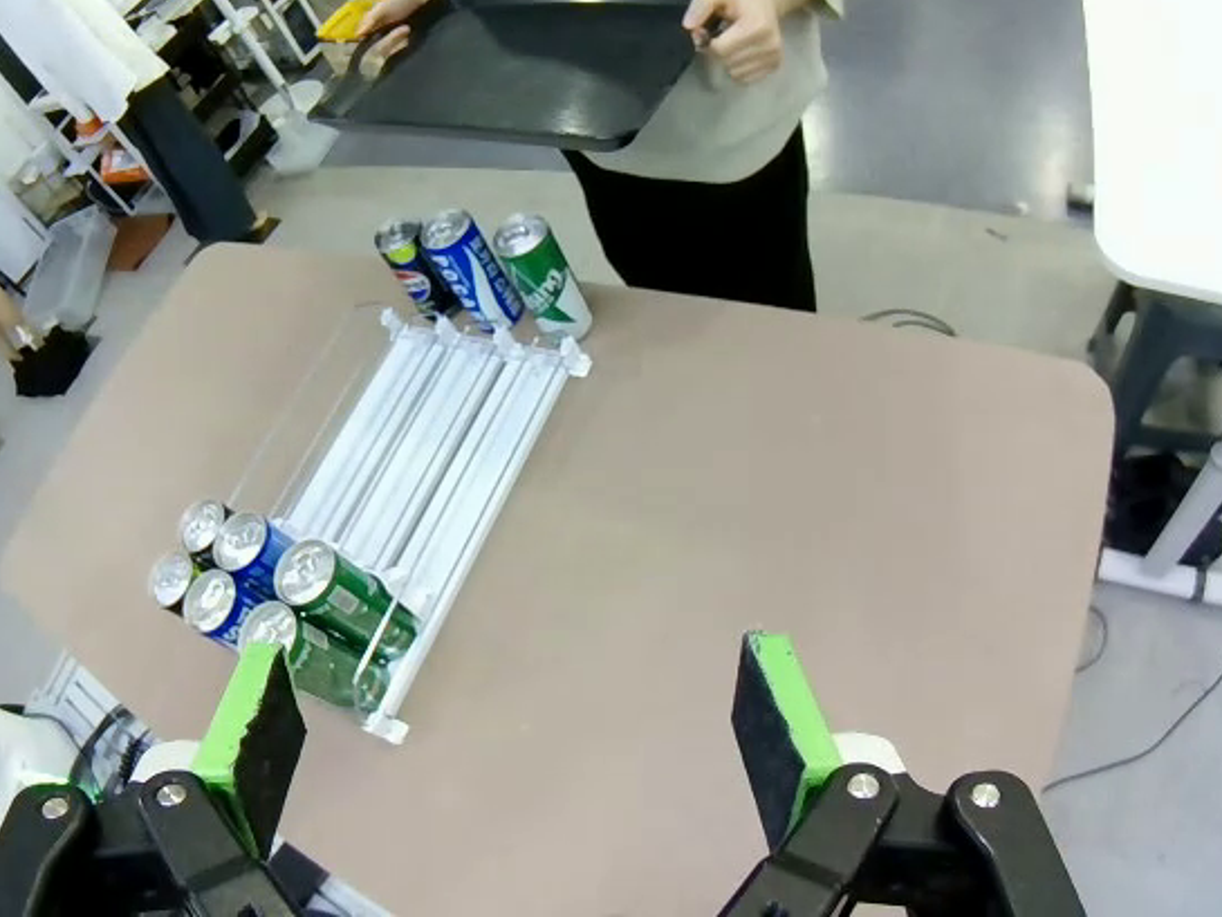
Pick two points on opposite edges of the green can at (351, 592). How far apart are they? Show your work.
Actual size ≈ 5.0 cm
Opposite edges: (327, 628), (365, 572)
Size in pixels = √((365 - 327)² + (628 - 572)²) = 68 px
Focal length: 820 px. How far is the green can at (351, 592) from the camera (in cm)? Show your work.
Distance = focal length × actual size / size in pixels = 820 × 5.0 / 68 = 60.3 cm
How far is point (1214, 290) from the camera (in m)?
0.549
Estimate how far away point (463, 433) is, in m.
0.757
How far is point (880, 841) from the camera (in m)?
0.086
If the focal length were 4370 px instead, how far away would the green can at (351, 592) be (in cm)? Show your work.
Distance = focal length × actual size / size in pixels = 4370 × 5.0 / 68 = 321.3 cm
